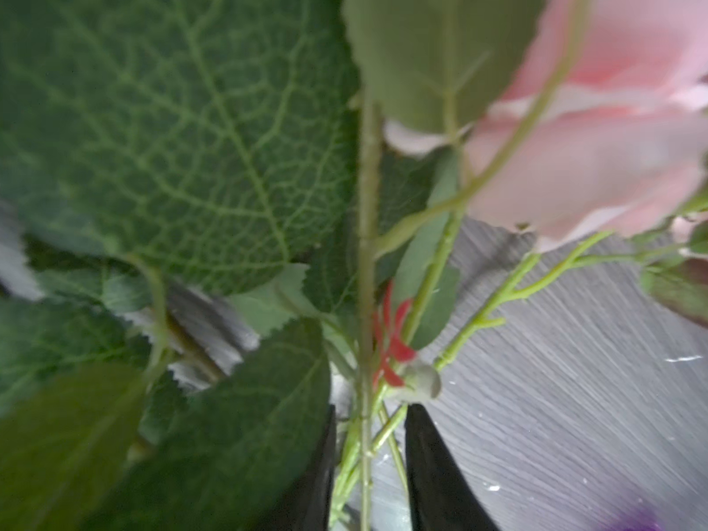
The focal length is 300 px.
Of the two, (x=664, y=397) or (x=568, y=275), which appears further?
(x=664, y=397)

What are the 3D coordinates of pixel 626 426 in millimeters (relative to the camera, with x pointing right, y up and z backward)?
(152, -84, -160)

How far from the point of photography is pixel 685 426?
16.9 centimetres

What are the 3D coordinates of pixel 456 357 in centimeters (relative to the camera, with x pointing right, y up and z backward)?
(4.3, -3.6, -12.4)

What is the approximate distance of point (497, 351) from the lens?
4.94 inches

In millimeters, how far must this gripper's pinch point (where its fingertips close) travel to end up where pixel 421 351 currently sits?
37

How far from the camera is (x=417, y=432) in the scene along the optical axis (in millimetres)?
79

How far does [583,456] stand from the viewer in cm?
16.5

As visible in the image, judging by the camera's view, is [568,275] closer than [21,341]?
No

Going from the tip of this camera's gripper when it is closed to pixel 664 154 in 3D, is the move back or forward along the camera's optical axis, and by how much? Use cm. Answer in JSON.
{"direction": "back", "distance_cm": 5.3}

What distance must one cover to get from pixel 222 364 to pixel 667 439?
0.250 metres

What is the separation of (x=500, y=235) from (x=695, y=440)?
8.12 inches

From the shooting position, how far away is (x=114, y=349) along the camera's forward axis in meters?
0.059

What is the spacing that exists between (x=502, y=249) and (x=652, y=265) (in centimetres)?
4.4

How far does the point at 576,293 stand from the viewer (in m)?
0.120

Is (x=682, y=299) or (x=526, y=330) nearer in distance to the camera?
(x=682, y=299)

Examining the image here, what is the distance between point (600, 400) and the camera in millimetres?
148

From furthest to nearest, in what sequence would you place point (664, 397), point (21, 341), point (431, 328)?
point (664, 397)
point (431, 328)
point (21, 341)

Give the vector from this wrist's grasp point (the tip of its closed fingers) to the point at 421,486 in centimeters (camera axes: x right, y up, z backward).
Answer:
(1.2, -0.2, 2.4)

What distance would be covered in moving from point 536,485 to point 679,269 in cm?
14.3

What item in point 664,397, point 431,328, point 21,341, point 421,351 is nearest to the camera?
point 21,341

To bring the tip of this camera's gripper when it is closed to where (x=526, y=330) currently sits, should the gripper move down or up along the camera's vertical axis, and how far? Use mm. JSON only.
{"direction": "up", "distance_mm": 22}

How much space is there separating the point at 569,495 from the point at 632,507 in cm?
6.4

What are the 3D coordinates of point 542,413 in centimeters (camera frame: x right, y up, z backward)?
(9.4, -6.9, -14.5)

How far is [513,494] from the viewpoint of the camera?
168mm

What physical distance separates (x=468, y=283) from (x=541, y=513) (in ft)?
0.552

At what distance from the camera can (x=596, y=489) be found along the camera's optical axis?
18.0 cm
